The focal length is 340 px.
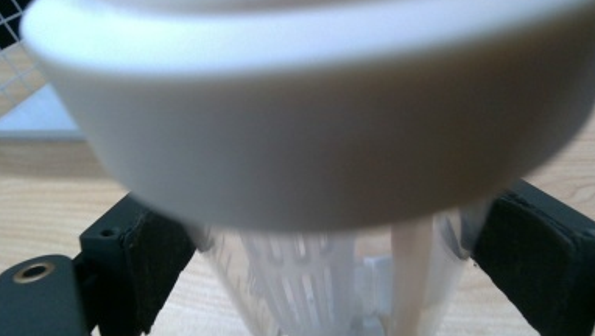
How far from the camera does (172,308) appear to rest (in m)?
0.190

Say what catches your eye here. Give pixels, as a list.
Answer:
- cup (321,133)

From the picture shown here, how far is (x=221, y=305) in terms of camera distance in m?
0.186

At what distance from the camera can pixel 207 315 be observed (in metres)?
0.184

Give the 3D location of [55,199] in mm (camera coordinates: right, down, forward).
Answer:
(-195, 26, 273)

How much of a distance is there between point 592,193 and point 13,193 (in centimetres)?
42.7

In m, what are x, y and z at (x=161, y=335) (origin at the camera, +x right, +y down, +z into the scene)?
(-0.072, 0.089, 0.180)

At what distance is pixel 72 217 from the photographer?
25.4 cm

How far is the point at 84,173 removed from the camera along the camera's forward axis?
293 millimetres

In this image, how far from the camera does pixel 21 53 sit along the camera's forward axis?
1.836 ft

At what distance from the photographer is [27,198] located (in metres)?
0.280

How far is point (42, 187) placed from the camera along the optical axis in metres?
0.288

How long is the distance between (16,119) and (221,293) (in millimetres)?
341
